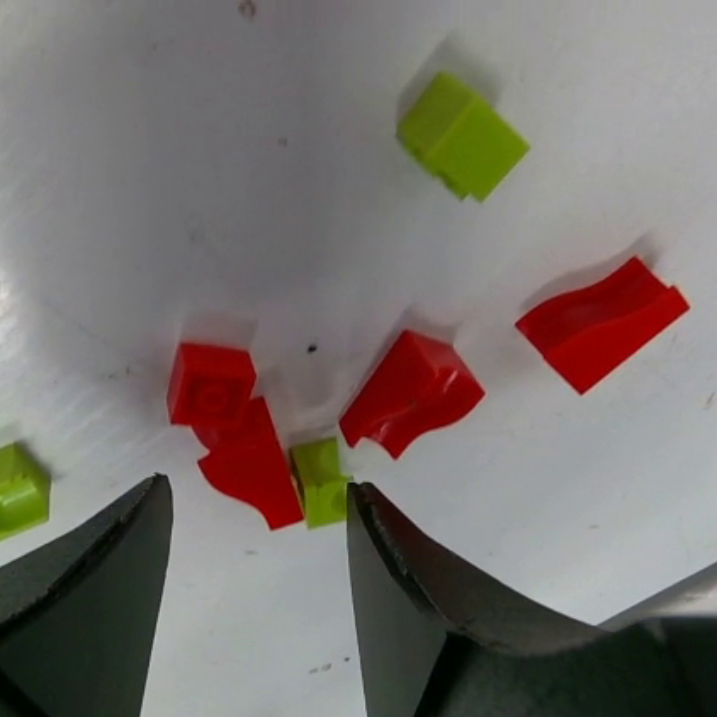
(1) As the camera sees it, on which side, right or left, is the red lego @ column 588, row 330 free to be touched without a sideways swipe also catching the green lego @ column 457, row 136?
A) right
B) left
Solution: A
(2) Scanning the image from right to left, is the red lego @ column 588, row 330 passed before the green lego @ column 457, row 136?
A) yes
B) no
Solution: A
